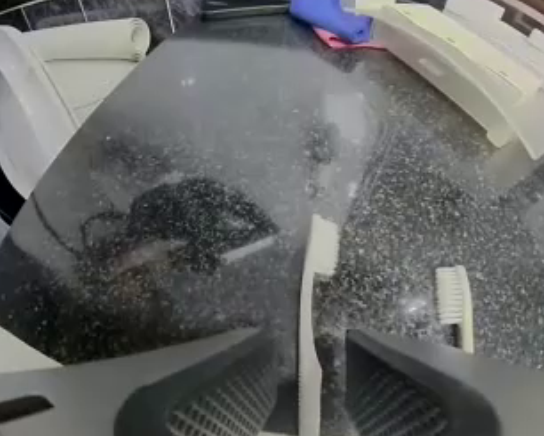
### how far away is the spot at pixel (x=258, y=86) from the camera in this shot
Somewhere near 0.232 meters.

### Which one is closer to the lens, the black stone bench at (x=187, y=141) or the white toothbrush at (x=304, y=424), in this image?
Looks like the white toothbrush.

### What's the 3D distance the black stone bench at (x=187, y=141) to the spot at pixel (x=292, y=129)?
Approximately 0.081 meters.

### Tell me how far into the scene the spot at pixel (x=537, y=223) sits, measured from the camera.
Roughly 0.149 meters from the viewpoint.

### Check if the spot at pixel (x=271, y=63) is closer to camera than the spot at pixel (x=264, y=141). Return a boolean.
False

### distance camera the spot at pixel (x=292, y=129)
I'd estimate 0.201 meters.

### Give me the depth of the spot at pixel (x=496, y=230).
0.149 meters from the camera.

